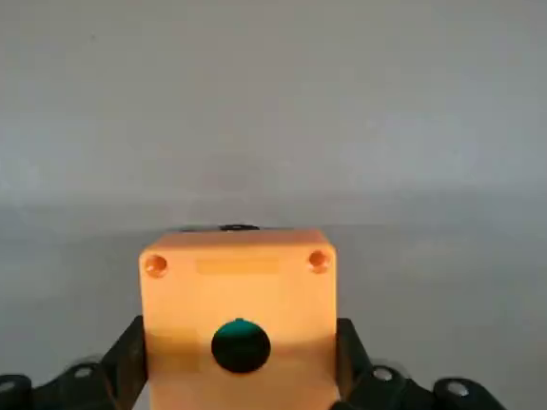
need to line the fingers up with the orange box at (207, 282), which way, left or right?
left
